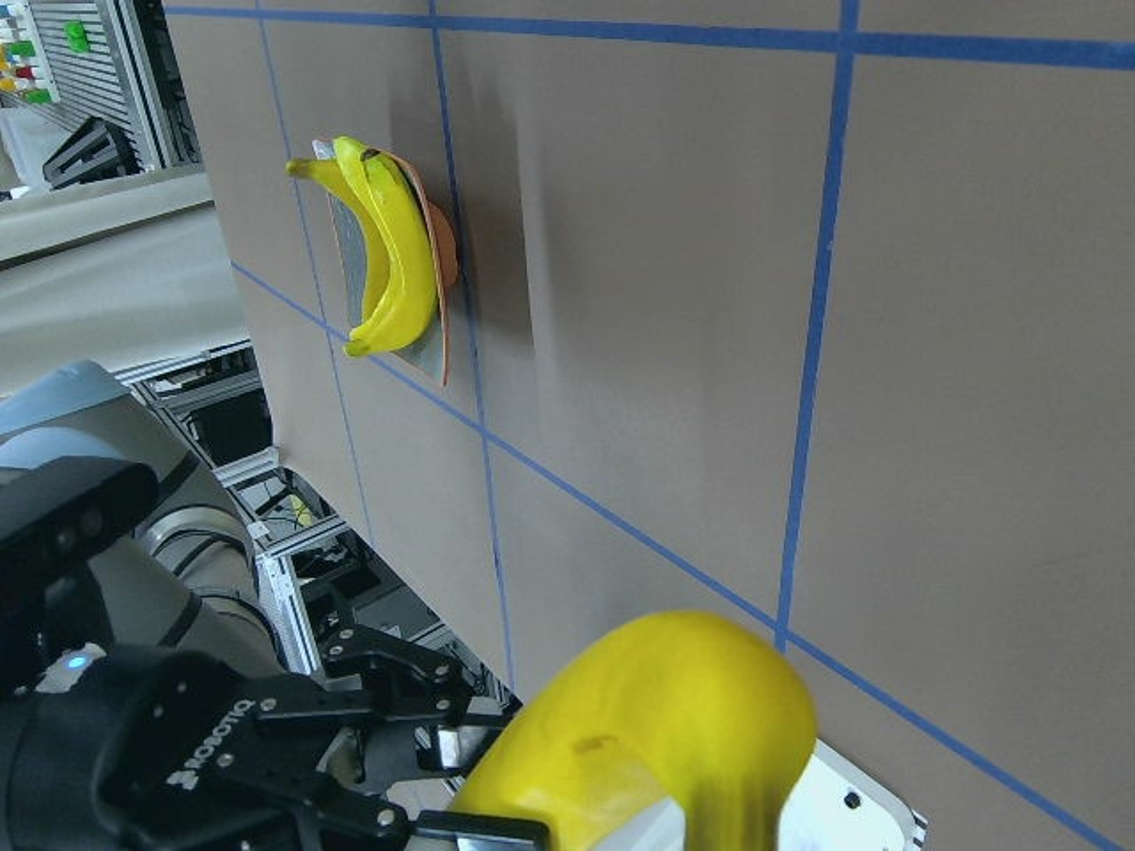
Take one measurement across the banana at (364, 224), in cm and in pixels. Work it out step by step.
Physical size ≈ 19.2 cm
Edge pixels: (337, 139), (403, 345)
Apparent size = √((403 - 337)² + (345 - 139)²) = 216 px
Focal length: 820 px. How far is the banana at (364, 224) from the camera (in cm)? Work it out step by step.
Depth = focal length × physical size / apparent size = 820 × 19.2 / 216 = 72.9 cm
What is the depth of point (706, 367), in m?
0.573
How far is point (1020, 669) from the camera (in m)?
0.457
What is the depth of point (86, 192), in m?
1.736
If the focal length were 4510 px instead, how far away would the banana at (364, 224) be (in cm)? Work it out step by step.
Depth = focal length × physical size / apparent size = 4510 × 19.2 / 216 = 400.9 cm
